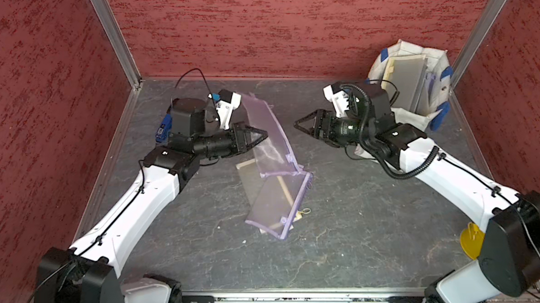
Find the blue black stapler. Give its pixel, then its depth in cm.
(165, 129), 104.6 cm
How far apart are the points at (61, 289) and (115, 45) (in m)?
0.850
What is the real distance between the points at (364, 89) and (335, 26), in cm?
51.3
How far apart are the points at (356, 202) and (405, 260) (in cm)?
18.5
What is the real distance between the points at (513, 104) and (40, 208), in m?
1.274
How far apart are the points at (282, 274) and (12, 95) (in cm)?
72.4
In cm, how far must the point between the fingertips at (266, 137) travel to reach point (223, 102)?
13.2
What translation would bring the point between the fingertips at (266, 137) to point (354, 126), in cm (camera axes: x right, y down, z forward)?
19.2, -2.8, -5.1
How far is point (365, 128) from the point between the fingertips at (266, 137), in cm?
23.2
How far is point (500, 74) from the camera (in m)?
1.008
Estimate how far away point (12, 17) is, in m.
0.696
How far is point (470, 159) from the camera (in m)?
1.027
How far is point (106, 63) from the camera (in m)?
1.083
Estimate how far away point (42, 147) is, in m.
0.783
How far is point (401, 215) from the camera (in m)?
0.909
